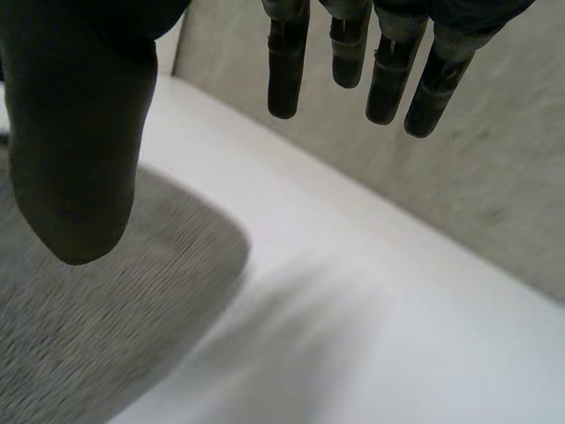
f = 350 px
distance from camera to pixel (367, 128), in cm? Roughly 62.5 cm from the viewpoint.
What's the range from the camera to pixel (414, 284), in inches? Its depth is about 15.8 in.
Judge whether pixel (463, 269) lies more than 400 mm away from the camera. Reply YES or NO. YES
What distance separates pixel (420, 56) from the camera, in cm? Maybe 55.2 cm.
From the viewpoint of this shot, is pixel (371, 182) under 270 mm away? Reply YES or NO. NO
